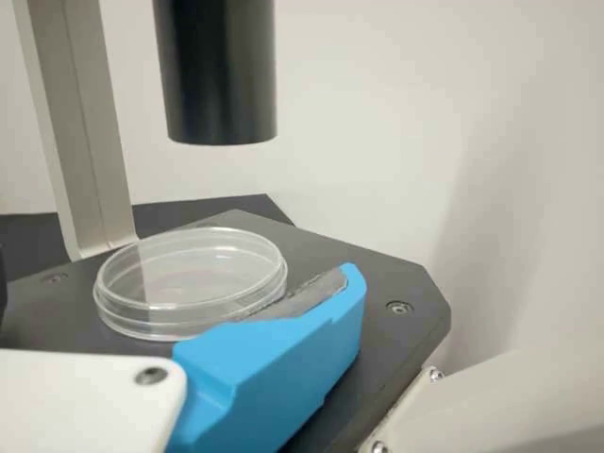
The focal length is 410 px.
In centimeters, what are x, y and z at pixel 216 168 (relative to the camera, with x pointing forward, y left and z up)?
(96.9, 20.3, 13.5)

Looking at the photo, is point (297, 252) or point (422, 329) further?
point (297, 252)

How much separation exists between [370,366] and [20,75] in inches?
37.10

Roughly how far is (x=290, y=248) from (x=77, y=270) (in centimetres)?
11.9

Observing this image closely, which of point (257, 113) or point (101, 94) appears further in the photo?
point (101, 94)

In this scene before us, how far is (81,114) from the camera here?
25.6 cm

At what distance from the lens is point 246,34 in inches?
5.97

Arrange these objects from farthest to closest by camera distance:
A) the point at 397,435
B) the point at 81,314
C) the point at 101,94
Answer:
the point at 101,94, the point at 81,314, the point at 397,435

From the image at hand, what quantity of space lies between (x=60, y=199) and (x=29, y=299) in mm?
87

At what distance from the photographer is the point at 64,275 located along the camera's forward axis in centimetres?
22.3

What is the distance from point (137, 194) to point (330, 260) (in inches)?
32.24

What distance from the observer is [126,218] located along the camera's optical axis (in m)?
0.291

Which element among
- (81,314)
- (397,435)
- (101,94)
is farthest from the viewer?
(101,94)

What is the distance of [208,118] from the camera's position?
0.158m

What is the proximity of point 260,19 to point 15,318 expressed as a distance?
0.165 m

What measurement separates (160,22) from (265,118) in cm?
5.1

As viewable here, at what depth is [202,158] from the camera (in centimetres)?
95.2

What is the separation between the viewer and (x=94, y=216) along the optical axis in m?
0.275

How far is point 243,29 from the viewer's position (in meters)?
0.151

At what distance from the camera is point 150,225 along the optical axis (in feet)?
2.723

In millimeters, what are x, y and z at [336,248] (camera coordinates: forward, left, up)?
(254, -21, -14)

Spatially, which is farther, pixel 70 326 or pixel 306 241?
pixel 306 241

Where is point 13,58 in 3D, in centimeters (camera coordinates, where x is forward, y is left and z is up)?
(80.0, 55.6, 32.3)
